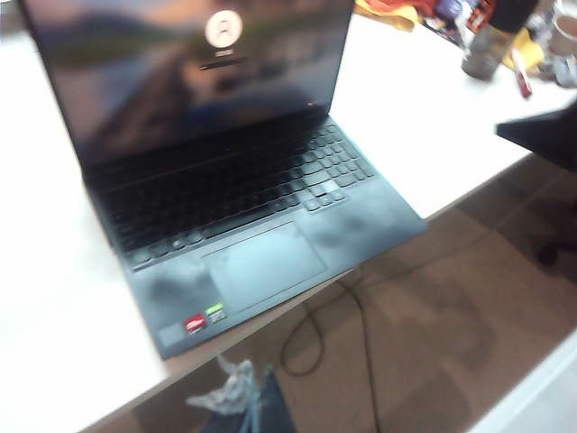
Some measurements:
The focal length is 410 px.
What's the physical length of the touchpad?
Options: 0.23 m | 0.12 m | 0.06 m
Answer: 0.12 m
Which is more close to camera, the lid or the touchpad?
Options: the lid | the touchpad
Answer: the touchpad
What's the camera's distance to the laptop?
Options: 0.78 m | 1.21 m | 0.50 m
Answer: 0.50 m
